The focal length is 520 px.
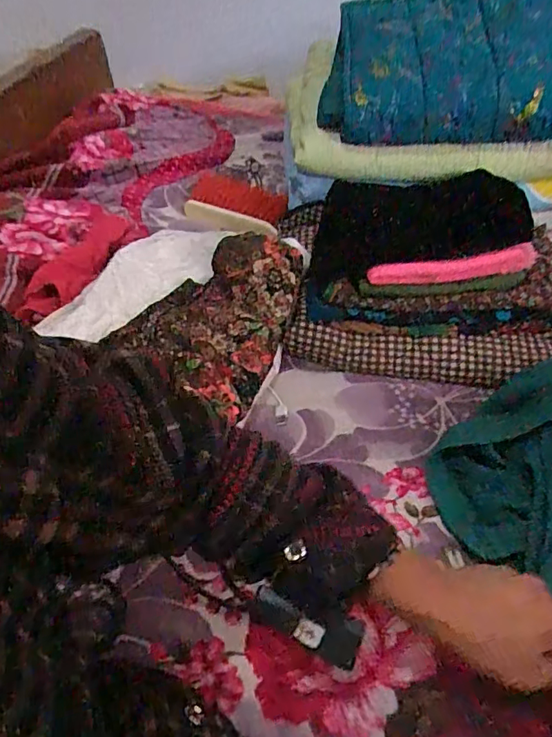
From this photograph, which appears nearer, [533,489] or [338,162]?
[533,489]

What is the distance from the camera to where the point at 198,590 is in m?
0.472

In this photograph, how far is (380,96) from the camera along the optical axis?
721mm

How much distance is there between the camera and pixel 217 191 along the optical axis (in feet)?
3.291

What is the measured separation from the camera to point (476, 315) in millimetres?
605

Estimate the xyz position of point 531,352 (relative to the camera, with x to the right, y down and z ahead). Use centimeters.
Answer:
(29.5, -1.8, 60.0)

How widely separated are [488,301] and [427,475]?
0.219 m

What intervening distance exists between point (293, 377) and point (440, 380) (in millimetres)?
176

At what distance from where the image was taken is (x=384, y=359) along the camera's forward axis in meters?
0.630

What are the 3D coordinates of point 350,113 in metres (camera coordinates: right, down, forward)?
(0.105, -0.360, 0.733)

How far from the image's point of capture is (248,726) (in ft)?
1.307

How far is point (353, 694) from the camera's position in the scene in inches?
15.88

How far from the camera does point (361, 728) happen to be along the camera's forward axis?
0.388m

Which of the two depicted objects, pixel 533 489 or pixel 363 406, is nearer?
pixel 533 489

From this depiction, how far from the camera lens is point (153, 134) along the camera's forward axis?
103.3cm

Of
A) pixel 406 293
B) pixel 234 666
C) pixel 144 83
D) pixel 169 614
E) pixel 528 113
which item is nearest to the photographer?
pixel 234 666

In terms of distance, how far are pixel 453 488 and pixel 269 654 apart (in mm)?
236

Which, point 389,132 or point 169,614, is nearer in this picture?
point 169,614

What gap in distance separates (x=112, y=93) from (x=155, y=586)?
1057 mm

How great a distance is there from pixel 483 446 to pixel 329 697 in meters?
0.275

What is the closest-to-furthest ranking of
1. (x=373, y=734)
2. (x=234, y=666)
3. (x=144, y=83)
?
(x=373, y=734) < (x=234, y=666) < (x=144, y=83)

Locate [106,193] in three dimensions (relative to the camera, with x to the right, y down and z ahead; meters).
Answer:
(-0.305, -0.316, 0.935)

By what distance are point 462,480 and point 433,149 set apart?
47.1 cm
